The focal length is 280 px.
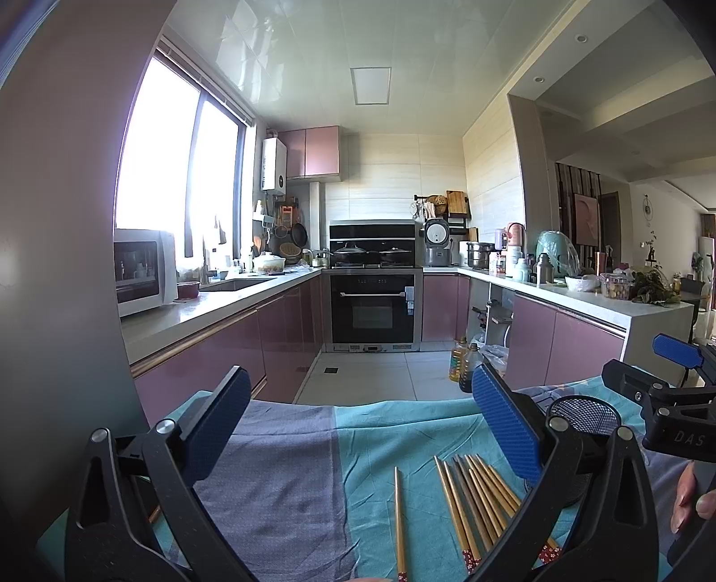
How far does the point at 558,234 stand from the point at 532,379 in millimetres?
981

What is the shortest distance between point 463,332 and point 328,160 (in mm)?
2117

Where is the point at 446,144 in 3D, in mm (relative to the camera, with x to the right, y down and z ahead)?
(984, -1658, 2741)

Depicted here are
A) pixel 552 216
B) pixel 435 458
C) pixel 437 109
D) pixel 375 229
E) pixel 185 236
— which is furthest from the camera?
pixel 375 229

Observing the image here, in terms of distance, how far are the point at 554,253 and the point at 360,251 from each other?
1.691 m

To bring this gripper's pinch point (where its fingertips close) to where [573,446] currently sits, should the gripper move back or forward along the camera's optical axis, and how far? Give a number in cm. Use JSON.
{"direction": "back", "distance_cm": 8.1}

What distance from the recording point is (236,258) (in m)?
2.237

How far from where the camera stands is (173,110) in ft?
3.680

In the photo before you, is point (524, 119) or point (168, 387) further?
point (524, 119)

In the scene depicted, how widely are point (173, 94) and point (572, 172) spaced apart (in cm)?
433.9

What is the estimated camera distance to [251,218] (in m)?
2.201

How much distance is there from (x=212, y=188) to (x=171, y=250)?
1.289m

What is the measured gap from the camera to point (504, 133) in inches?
68.06

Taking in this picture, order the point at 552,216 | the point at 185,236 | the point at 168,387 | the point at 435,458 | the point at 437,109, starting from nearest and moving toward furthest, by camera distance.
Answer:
the point at 435,458, the point at 168,387, the point at 185,236, the point at 552,216, the point at 437,109

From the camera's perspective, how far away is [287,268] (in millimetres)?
2401

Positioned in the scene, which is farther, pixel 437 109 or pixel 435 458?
pixel 437 109

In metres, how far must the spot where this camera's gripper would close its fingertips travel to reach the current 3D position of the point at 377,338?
2.452

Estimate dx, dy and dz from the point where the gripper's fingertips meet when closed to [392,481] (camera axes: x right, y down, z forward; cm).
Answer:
(3.5, 17.6, 11.8)

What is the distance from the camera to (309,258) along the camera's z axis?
9.076 feet

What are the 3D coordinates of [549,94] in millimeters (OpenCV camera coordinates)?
(1646, -1703, 1510)

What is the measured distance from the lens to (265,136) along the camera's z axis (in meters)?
2.278

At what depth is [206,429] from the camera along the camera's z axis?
7.1 centimetres

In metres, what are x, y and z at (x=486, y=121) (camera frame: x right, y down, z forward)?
(1.151, -1.548, 1.995)

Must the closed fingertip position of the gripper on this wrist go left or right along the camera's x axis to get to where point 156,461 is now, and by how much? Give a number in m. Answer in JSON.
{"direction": "left", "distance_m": 0.053}

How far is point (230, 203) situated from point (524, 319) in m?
2.323

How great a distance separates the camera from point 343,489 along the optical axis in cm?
23.7
